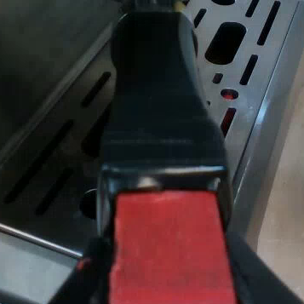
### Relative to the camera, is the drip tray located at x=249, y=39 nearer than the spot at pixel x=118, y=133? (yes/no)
No

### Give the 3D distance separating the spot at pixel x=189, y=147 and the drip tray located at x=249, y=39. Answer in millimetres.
~270 mm

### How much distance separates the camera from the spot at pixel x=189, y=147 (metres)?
~0.106 m

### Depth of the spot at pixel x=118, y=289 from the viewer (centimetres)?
~8.7 cm

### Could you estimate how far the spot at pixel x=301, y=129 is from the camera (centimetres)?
~38.4 cm

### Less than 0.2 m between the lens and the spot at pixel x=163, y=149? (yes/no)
Yes

